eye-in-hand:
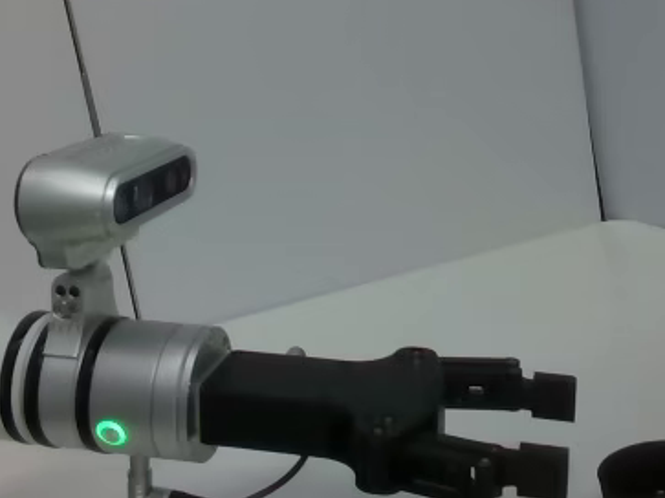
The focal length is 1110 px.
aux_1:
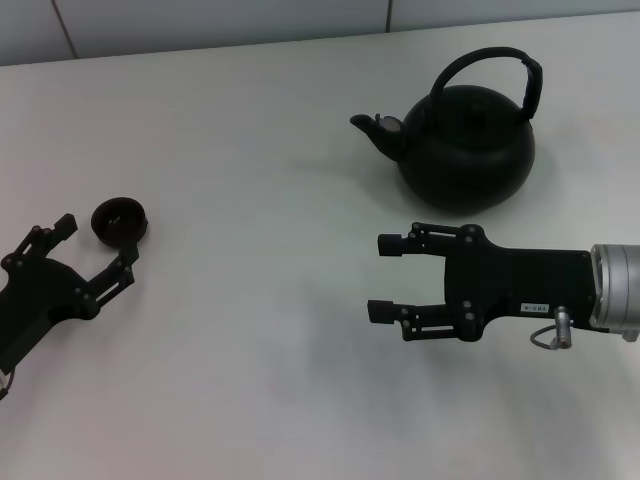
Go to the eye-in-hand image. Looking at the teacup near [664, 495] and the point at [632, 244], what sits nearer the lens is the teacup near [664, 495].
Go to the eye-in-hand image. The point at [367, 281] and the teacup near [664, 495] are 47cm apart.
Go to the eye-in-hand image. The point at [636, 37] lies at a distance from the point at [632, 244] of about 16cm.
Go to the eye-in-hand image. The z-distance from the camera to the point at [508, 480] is 42cm.
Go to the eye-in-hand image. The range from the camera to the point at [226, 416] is 44cm.
